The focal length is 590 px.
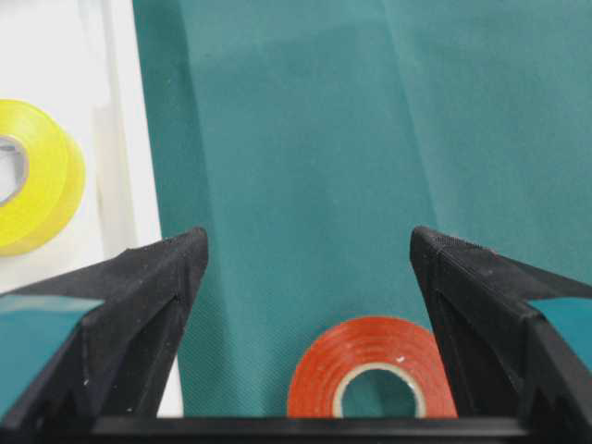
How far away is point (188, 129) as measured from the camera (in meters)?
0.29

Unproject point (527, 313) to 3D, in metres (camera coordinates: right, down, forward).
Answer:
(0.040, 0.016, 0.096)

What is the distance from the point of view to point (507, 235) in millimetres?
263

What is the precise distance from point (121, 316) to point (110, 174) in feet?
0.63

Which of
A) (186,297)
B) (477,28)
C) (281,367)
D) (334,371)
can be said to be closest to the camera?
(186,297)

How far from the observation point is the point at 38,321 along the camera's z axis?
9.5 cm

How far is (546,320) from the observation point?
0.09 m

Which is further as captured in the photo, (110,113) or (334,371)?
(110,113)

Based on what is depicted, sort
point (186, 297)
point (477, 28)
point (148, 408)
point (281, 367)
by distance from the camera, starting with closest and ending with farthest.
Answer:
point (148, 408), point (186, 297), point (281, 367), point (477, 28)

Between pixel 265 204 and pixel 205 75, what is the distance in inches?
3.01

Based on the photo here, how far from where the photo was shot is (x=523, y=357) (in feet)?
0.30

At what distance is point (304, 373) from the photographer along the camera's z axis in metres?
0.24

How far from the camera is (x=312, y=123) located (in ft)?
0.94

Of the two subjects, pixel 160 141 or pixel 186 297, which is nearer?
pixel 186 297

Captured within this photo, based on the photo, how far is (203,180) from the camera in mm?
287

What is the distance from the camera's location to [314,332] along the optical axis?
0.26m

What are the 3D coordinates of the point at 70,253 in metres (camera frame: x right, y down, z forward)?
(-0.104, 0.017, 0.283)

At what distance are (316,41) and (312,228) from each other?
0.10 metres

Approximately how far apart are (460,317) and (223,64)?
208 mm

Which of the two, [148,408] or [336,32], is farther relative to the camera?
[336,32]

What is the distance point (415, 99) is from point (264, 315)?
12.6cm

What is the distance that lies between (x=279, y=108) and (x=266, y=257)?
0.07 metres

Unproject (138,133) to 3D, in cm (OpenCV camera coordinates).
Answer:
(-6.3, -3.6, 25.0)
